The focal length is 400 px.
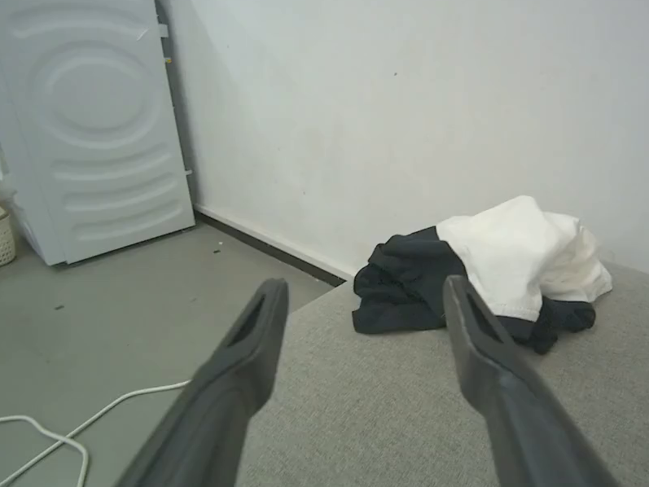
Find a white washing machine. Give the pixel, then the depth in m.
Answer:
(73, 104), 1.204 m

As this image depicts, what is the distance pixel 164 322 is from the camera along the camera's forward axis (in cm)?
109.3

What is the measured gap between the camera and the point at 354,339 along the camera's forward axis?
0.383 meters

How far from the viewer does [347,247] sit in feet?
3.622

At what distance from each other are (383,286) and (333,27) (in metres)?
0.692

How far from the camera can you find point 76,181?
1272mm

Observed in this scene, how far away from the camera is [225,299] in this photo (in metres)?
1.177

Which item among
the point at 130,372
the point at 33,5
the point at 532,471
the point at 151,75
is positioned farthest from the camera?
the point at 151,75

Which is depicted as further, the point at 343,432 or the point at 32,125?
the point at 32,125

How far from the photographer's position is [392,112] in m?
0.832

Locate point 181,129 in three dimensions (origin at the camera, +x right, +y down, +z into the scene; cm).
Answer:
(-51.8, -41.8, 155.7)

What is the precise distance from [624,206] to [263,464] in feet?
2.008

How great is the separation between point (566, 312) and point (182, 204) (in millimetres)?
1420

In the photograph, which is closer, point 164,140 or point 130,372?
point 130,372

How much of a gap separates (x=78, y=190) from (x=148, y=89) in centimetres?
37.3

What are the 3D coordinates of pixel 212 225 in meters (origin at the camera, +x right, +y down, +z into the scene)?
(-0.430, -0.071, 1.649)

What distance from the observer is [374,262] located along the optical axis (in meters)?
0.412

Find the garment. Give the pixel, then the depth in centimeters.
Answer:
(506, 262), 31.0 centimeters

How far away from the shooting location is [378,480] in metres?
0.261
